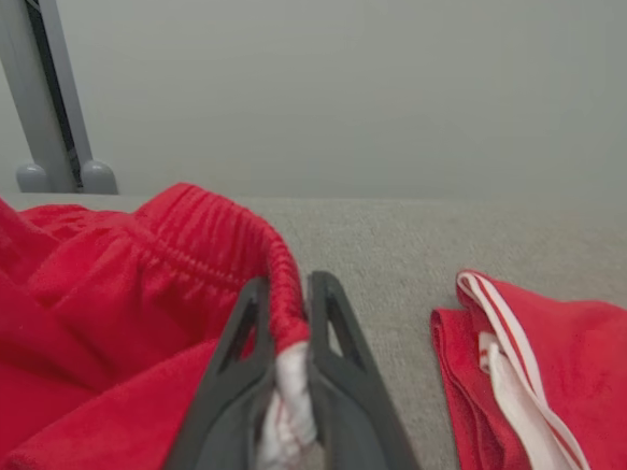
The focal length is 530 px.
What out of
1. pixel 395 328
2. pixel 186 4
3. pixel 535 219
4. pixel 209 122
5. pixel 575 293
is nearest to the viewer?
pixel 395 328

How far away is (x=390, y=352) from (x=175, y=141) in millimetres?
442

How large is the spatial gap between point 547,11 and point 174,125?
390mm

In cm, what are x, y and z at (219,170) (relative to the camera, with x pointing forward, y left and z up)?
(61.7, 11.0, 7.6)

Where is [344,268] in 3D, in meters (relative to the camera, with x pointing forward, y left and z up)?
(0.278, -0.016, -0.017)

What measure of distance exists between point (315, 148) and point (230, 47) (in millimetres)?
142

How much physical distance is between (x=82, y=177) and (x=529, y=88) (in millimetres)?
511

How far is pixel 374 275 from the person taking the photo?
27.5 cm

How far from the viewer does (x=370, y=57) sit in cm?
53.6

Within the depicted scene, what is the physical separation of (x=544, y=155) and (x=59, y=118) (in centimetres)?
54.4

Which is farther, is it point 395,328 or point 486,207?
point 486,207

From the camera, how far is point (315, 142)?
594 millimetres

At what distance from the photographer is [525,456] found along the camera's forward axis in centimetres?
16.9

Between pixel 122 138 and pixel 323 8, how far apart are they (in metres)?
0.27

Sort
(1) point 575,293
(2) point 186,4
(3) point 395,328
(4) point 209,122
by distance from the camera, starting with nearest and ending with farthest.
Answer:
(3) point 395,328 < (1) point 575,293 < (2) point 186,4 < (4) point 209,122

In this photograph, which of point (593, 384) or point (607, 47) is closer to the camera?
point (593, 384)

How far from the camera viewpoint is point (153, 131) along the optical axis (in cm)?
59.0

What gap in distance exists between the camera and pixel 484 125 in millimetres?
577

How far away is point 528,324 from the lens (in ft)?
0.70

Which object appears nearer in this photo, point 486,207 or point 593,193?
point 486,207

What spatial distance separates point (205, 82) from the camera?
21.80 inches

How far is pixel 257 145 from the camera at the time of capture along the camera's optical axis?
59.7cm

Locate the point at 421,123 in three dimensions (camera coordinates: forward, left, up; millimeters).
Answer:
(577, -114, 120)
